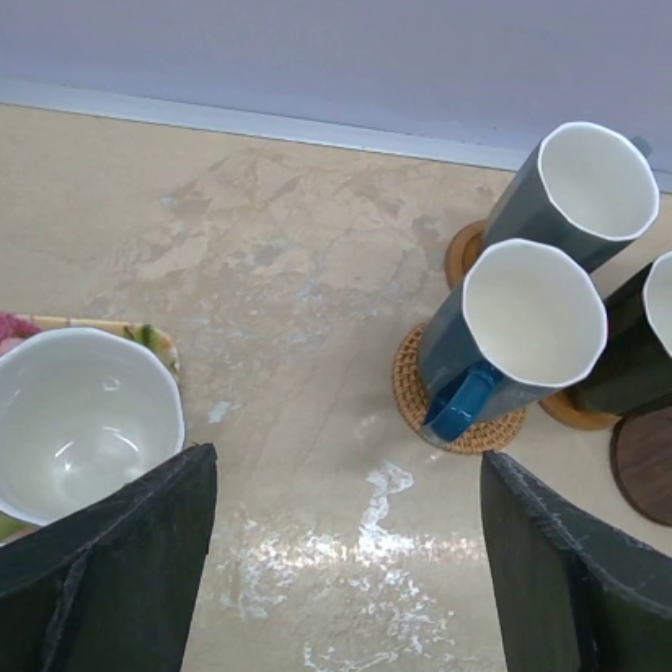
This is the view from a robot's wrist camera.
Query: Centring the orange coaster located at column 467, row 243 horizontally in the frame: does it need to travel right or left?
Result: left
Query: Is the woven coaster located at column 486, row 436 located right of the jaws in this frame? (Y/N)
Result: Y
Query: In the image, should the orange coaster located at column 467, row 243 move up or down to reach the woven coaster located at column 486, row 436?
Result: down
